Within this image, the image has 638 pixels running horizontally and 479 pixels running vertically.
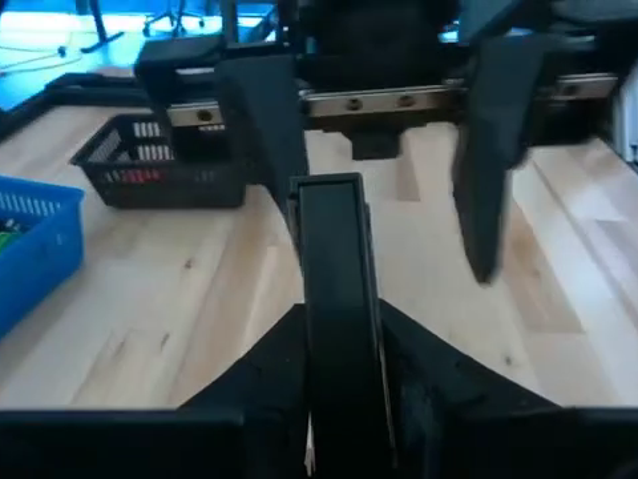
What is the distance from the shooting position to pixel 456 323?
289mm

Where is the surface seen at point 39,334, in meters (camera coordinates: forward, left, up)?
(0.271, 0.183, -0.062)

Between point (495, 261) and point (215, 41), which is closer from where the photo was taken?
point (495, 261)

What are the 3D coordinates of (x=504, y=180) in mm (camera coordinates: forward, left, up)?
(130, -55, 18)

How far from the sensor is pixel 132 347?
0.27m

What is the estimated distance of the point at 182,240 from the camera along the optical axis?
0.35 m

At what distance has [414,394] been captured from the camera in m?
0.07

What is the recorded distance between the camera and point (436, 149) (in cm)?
49.9

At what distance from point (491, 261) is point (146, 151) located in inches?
16.21

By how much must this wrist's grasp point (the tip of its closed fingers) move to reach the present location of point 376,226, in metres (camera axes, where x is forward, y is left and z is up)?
(0.264, -0.044, 0.031)

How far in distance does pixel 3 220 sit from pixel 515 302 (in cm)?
38.5

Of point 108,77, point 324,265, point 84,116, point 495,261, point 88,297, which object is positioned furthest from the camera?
point 108,77

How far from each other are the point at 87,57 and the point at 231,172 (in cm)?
400.4

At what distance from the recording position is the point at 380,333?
0.283 ft

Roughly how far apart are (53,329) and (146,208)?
14.4cm

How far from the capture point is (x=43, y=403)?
23.3cm

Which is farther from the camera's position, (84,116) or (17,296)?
(84,116)

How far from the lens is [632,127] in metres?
0.49

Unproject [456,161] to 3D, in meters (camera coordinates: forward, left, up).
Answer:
(0.159, -0.050, 0.028)

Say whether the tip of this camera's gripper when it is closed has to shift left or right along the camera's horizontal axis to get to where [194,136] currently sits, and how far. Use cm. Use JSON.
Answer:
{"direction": "left", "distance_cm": 6.0}

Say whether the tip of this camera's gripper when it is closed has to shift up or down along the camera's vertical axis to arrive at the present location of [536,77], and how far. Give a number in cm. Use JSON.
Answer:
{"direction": "up", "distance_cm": 7.1}

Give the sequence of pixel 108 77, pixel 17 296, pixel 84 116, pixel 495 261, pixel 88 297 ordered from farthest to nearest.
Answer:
pixel 108 77 > pixel 84 116 > pixel 88 297 > pixel 17 296 > pixel 495 261

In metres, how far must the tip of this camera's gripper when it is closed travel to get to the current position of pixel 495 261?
0.05

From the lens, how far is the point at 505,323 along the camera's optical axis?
0.29m

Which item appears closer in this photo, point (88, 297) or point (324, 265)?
point (324, 265)

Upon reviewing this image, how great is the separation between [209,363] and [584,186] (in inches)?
15.62

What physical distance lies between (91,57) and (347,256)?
4267mm
